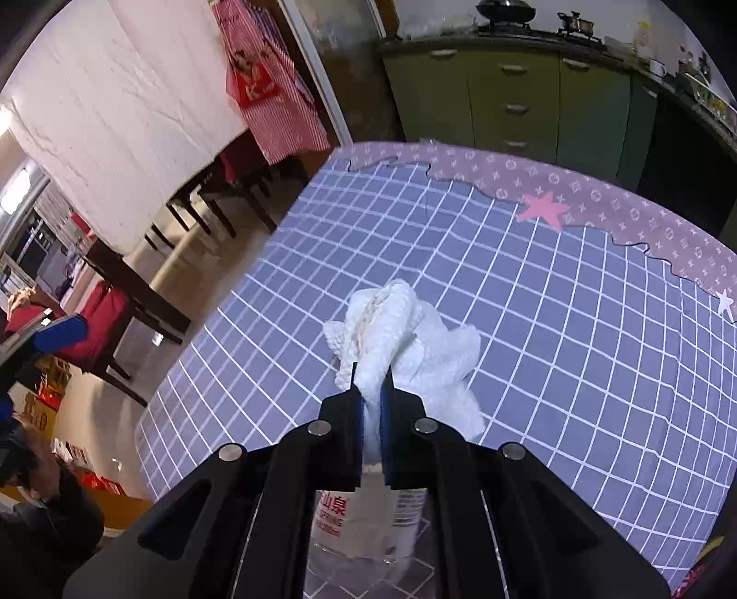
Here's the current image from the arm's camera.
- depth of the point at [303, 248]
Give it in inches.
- Around 12.6in.
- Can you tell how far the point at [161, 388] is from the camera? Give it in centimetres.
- Around 27.3cm.
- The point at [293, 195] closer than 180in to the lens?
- Yep.
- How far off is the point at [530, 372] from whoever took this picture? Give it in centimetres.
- Around 17.3cm.
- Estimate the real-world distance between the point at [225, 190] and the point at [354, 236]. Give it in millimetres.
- Around 1443mm.
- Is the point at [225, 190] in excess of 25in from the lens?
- Yep.
